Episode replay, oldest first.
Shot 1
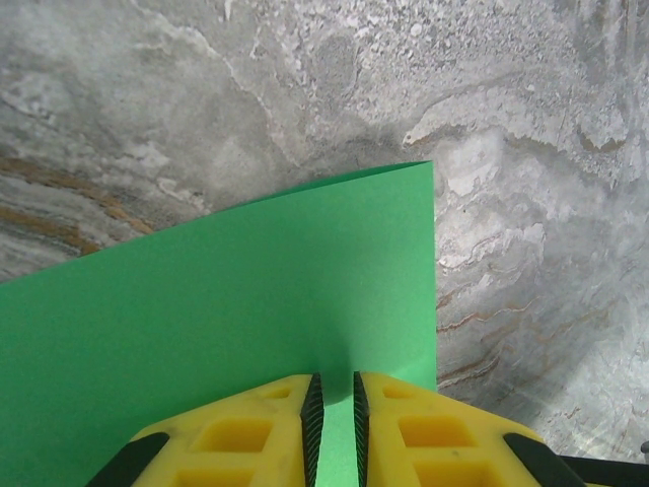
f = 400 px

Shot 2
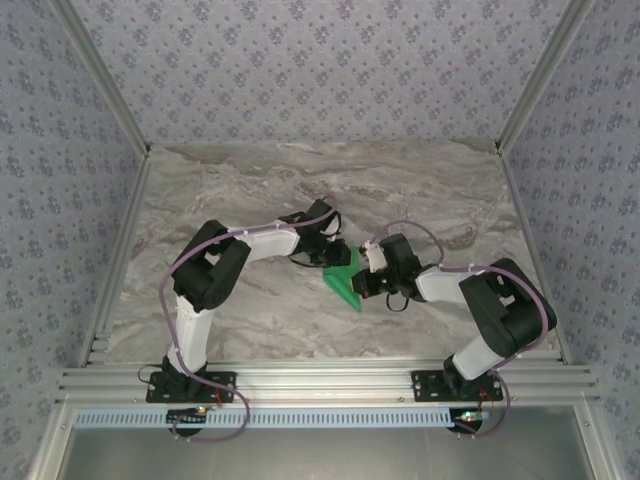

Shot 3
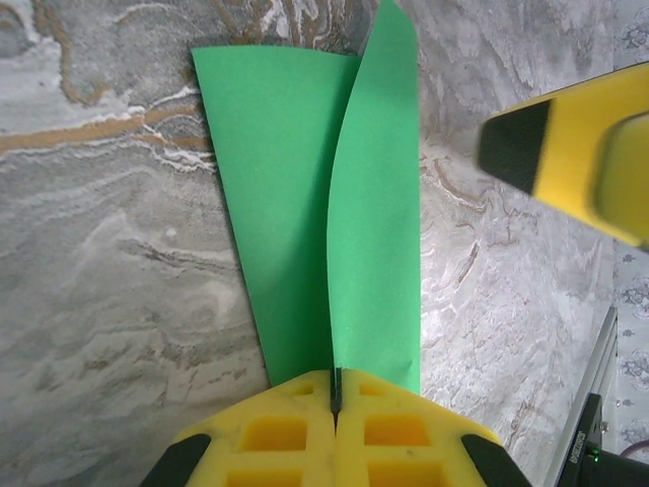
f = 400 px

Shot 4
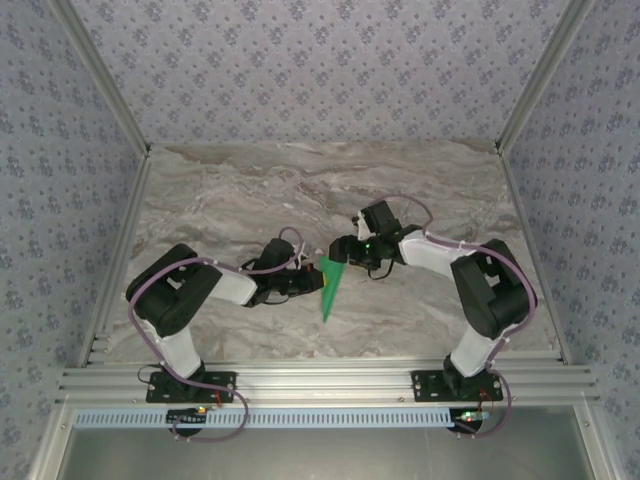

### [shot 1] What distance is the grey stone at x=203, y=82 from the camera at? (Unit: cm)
Estimated at 6.6 centimeters.

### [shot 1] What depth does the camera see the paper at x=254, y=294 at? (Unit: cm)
7.9 centimeters from the camera.

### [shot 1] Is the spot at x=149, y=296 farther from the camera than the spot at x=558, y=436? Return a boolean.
false

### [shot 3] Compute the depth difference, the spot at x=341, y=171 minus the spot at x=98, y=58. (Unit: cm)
Close to 3.5 centimeters.

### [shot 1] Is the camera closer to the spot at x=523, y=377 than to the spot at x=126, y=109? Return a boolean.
false

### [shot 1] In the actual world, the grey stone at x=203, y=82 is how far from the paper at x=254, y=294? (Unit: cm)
Somewhere around 4.0 centimeters.

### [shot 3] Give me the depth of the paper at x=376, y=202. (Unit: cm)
Somewhere near 10.4 centimeters.

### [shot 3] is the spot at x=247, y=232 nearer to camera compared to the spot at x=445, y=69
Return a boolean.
true

